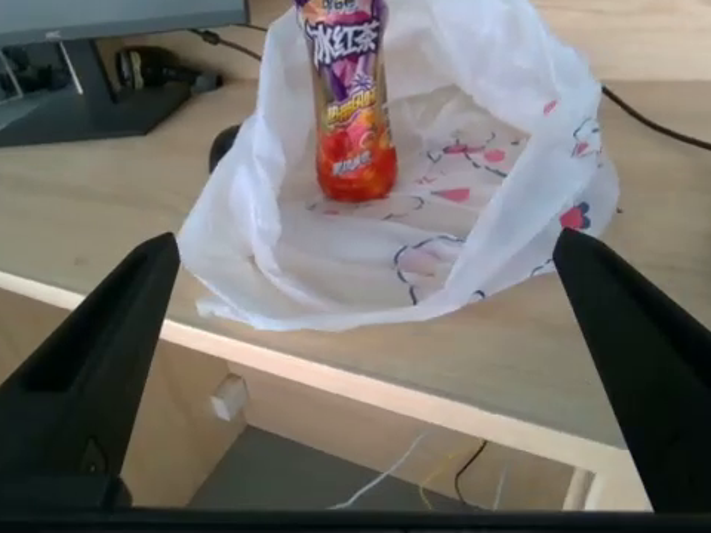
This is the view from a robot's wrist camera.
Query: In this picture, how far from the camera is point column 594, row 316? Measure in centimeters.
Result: 10.5 cm
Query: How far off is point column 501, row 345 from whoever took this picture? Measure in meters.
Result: 0.255 m
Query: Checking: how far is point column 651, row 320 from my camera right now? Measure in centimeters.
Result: 8.9 cm
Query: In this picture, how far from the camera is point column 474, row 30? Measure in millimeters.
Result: 417 mm
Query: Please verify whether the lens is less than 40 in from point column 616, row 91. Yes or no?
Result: Yes
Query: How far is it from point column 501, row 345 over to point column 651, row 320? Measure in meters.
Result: 0.170 m
